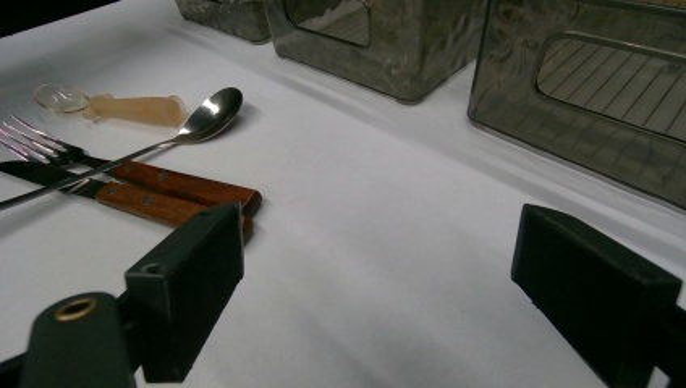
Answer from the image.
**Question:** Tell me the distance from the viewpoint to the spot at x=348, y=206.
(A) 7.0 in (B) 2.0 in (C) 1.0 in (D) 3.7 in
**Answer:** (A) 7.0 in

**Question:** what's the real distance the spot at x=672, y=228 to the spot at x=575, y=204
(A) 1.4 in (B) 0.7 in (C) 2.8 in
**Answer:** (A) 1.4 in

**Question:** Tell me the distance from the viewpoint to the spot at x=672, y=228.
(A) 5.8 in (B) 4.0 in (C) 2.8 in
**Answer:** (A) 5.8 in

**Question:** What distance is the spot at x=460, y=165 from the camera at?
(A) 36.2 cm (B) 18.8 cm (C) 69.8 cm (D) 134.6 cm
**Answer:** (B) 18.8 cm

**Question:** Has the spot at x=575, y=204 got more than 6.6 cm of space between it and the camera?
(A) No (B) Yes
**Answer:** (B) Yes

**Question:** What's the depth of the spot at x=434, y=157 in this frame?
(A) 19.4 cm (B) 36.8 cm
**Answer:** (A) 19.4 cm

